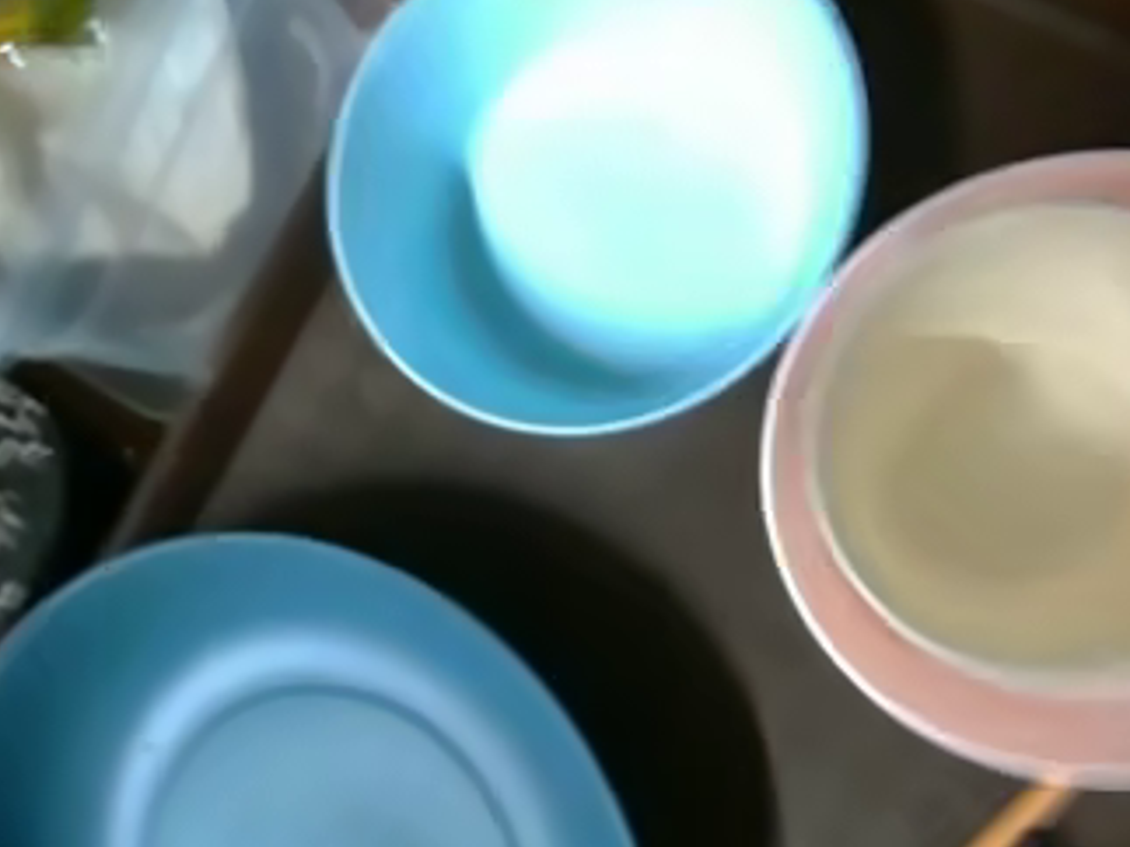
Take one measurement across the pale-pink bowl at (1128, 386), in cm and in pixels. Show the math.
Physical span ~ 12.0 cm
Endpoints: (1128, 152), (1128, 789)
Span in the image = 789 - 152 = 637 px
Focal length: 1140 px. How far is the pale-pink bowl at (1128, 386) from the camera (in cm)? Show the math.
Depth = focal length * physical span / span in the image = 1140 * 12.0 / 637 = 21.5 cm
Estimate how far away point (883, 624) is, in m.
0.24
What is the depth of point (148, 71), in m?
0.31
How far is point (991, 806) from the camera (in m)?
0.26
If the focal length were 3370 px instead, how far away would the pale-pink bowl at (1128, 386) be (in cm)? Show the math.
Depth = focal length * physical span / span in the image = 3370 * 12.0 / 637 = 63.5 cm
